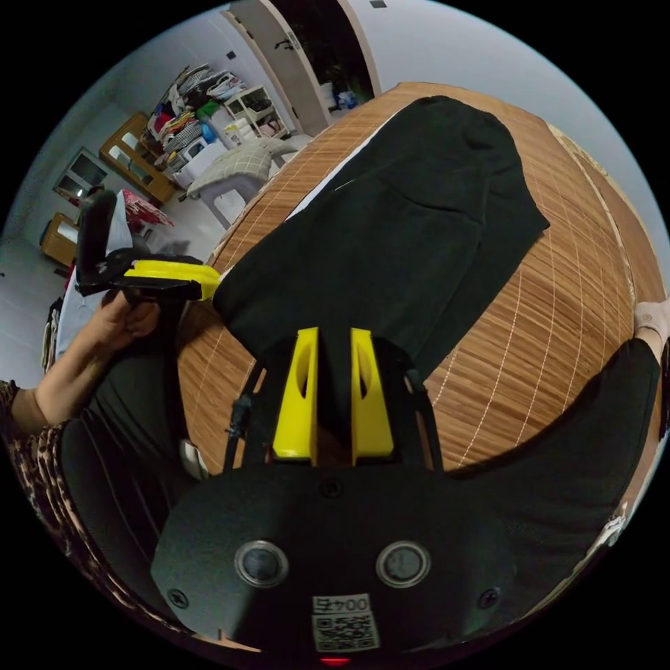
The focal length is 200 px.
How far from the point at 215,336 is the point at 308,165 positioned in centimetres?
42.2

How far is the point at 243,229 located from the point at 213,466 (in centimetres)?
45.5

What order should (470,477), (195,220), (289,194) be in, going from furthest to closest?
1. (195,220)
2. (289,194)
3. (470,477)

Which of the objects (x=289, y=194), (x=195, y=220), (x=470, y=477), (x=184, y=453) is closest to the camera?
(x=470, y=477)

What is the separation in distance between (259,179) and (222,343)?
79.6 centimetres

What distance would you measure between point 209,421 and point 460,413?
14.56 inches

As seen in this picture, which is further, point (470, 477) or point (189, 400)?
point (189, 400)

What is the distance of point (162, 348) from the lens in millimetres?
283

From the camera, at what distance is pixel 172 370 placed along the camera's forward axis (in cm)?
29.7

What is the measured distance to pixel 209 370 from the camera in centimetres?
28.4

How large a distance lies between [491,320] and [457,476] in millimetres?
194

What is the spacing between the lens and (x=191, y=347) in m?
0.307

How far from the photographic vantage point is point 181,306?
0.342 meters

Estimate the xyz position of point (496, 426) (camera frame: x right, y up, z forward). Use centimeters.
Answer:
(19.0, -10.4, 17.0)

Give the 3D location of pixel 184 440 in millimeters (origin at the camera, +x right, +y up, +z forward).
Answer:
(-287, -192, 270)

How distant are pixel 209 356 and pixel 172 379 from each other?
11.1cm

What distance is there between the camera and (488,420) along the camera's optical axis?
0.175m

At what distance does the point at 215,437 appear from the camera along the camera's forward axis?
0.864 feet

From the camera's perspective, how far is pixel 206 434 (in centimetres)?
27.0

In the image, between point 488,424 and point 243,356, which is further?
point 243,356

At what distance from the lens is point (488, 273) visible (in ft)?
0.659

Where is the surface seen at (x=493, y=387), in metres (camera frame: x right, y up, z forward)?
(0.185, -0.057, 0.182)

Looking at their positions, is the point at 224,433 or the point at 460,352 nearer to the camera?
the point at 460,352
